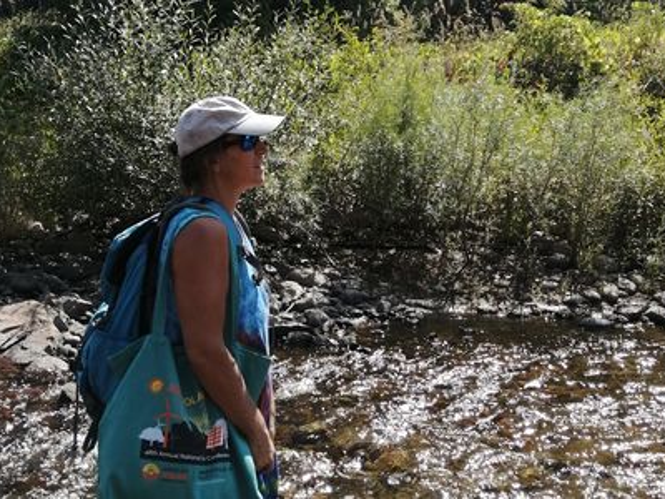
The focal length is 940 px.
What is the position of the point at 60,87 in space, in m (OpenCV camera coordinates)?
(-2.58, -1.54, 8.80)

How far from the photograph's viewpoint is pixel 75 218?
31.0 ft

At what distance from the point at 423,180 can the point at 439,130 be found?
0.51 meters

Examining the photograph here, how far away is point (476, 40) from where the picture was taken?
15.1 meters

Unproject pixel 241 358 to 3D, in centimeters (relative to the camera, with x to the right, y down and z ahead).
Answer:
(-23, 28, 240)

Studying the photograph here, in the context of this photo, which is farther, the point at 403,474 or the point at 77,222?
the point at 77,222

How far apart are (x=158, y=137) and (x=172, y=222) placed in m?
6.31

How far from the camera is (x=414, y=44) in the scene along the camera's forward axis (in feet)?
38.6

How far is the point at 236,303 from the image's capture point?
235cm

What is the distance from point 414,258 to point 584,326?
6.02 feet

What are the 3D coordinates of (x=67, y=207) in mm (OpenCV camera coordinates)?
(-2638, -422, 9241)

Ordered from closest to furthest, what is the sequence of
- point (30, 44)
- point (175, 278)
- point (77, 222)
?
point (175, 278), point (77, 222), point (30, 44)

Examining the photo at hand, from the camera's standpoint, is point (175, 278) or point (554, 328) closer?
point (175, 278)

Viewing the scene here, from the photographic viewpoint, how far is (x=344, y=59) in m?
11.7

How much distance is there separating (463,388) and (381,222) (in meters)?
2.98

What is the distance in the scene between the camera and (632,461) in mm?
5727

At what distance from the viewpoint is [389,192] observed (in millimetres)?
9257

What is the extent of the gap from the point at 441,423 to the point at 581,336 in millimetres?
2343

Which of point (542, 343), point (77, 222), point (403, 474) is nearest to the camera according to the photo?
point (403, 474)

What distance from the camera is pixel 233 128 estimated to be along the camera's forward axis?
2446 millimetres

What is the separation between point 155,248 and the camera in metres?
2.34

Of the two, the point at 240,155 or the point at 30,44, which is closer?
the point at 240,155

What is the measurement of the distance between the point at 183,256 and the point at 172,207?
159 mm
